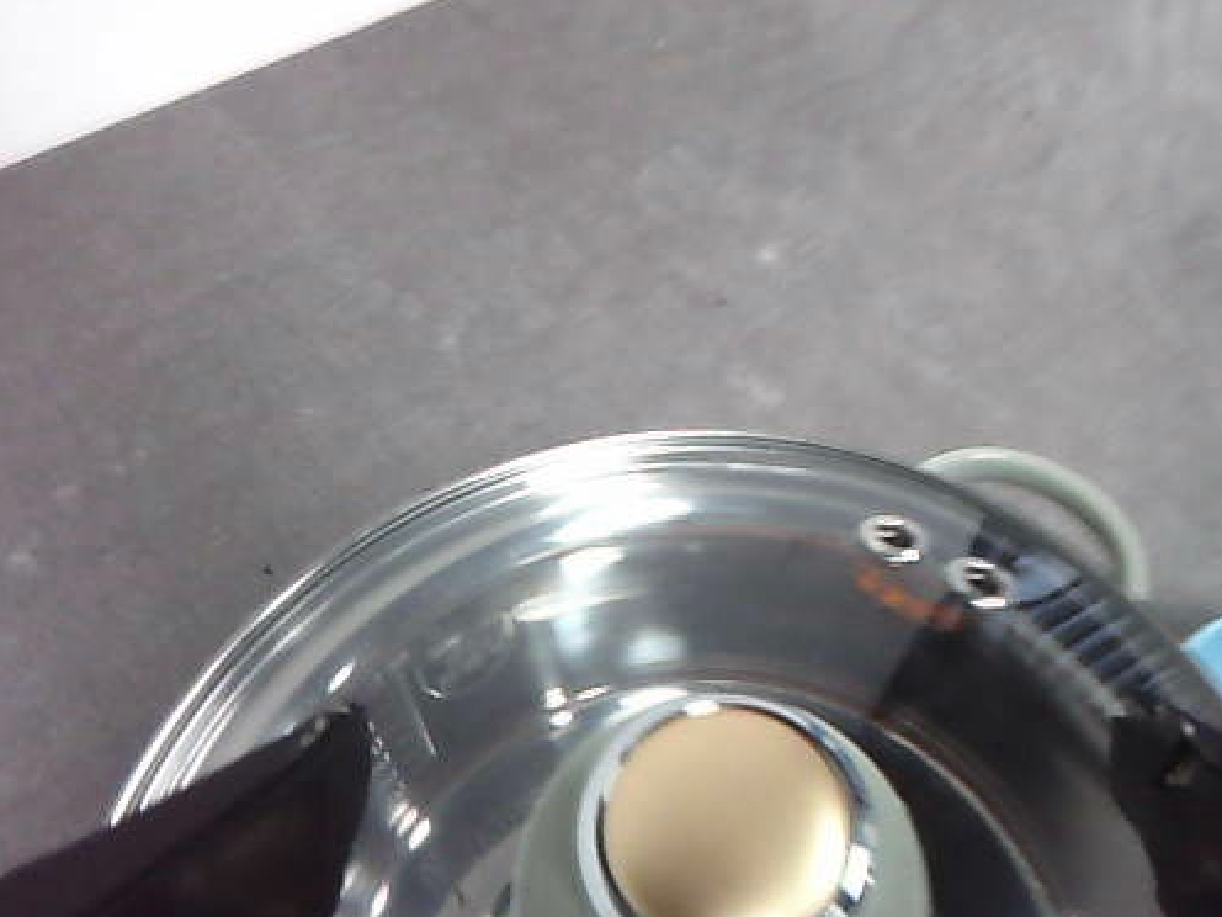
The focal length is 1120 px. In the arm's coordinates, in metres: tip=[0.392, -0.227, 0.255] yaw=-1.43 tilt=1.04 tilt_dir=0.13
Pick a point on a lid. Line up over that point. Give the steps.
Lid: pixel (735, 713)
Going straight down, the gripper lands at: (740, 879)
Offset right in the picture ≈ -0.001 m
Offset up in the picture ≈ 0.028 m
Picture right, in the arm's axes = (cos(yaw), sin(yaw)) = (cos(-1.43), sin(-1.43)) = (0.140, -0.990)
Picture up, in the arm's axes = (-sin(yaw), cos(yaw)) = (0.990, 0.140)
Move = offset right × picture right + offset up × picture up = -0.001 × (0.140, -0.990) + 0.028 × (0.990, 0.140) = (0.028, 0.005) m
Target = tip + move = (0.392, -0.227) + (0.028, 0.005) = (0.420, -0.222) m
Length of the move = √(0.028² + 0.005²) = 0.028 m
Lined up before the move (within 0.02 m)? 0.028 ≥ 0.02, so no
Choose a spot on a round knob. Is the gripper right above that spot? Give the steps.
Round knob: pixel (730, 812)
Going straight down, the gripper lands at: (740, 879)
Offset right in the picture ≈ -0.001 m
Offset up in the picture ≈ 0.011 m
Picture right, in the arm's axes = (cos(yaw), sin(yaw)) = (cos(-1.43), sin(-1.43)) = (0.140, -0.990)
Picture up, in the arm's axes = (-sin(yaw), cos(yaw)) = (0.990, 0.140)
Move = offset right × picture right + offset up × picture up = -0.001 × (0.140, -0.990) + 0.011 × (0.990, 0.140) = (0.011, 0.003) m
Target = tip + move = (0.392, -0.227) + (0.011, 0.003) = (0.403, -0.224) m
Length of the move = √(0.011² + 0.003²) = 0.011 m
Lined up (within 0.02 m)? 0.011 < 0.02, so yes
